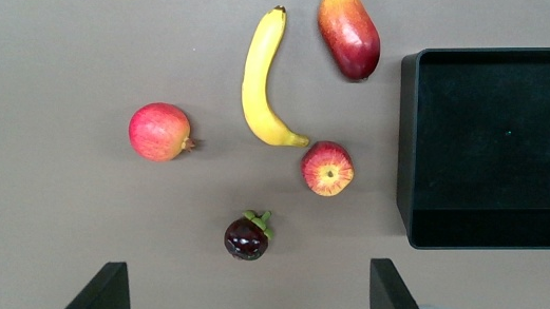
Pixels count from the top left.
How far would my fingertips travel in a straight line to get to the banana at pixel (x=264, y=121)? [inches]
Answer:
15.1 inches
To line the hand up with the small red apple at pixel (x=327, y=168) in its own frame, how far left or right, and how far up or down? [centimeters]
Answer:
Right by 7.3 centimeters, then down by 3.7 centimeters
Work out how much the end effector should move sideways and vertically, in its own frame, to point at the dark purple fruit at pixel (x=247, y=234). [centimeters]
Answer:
Left by 3.1 centimeters, then down by 13.3 centimeters
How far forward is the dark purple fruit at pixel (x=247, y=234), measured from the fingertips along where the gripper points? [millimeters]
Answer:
380 millimeters
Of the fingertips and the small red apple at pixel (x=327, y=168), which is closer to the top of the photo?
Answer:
The small red apple at pixel (x=327, y=168)
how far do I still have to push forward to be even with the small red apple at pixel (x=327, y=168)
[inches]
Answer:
14.1 inches
